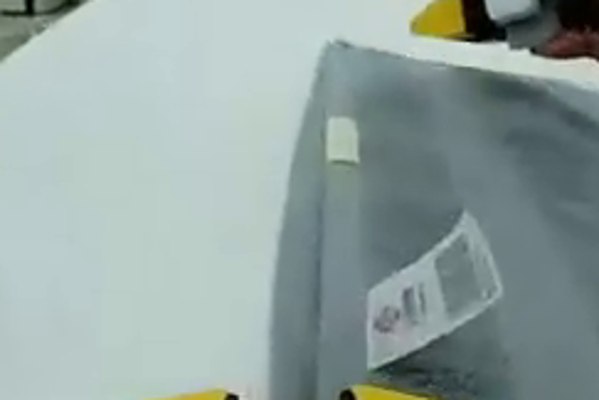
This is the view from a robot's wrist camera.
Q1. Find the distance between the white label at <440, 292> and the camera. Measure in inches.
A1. Looks like 5.6 in.

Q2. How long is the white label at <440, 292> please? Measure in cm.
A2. I'd guess 4.5 cm.

